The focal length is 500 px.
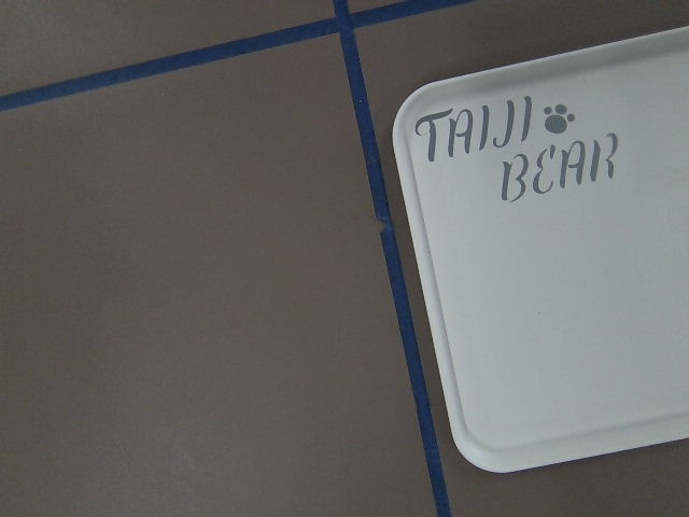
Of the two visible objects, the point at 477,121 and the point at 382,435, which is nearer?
the point at 477,121

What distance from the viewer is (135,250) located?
13.87 inches

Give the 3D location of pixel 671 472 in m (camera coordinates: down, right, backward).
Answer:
(0.149, 0.231, -0.352)

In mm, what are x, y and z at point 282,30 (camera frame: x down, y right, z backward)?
(-155, -42, -336)

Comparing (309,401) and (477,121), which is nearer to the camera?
(477,121)

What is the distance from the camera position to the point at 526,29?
1.081 ft

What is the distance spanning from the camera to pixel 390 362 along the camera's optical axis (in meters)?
0.352

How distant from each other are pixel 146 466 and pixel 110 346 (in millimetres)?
93

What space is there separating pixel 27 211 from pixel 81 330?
0.301 feet

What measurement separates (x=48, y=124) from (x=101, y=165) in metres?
0.046

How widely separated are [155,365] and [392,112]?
243 millimetres

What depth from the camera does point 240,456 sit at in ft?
1.188

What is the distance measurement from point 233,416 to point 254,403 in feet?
0.061

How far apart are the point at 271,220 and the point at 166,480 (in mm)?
206

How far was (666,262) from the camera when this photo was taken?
338 millimetres

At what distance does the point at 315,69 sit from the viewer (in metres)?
0.337

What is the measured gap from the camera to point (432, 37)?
33.2 cm

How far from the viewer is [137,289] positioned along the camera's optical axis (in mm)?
355

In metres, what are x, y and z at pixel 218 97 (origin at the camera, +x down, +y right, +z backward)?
(-0.111, -0.086, -0.341)

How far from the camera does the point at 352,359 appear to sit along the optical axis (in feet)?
1.159
